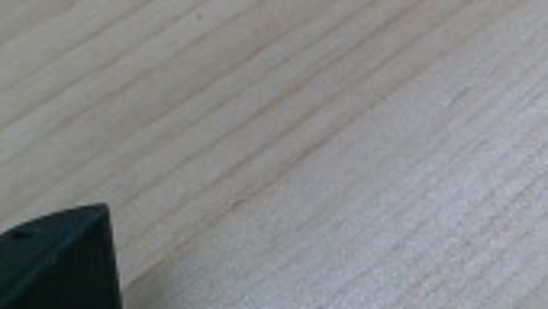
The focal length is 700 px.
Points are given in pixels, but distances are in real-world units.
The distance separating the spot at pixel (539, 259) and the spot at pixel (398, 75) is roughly 0.043 meters.
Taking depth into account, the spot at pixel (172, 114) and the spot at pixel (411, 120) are 0.042 meters apart.
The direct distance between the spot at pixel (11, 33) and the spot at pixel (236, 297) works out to 0.071 meters.
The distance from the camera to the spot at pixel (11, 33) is 0.145 meters.
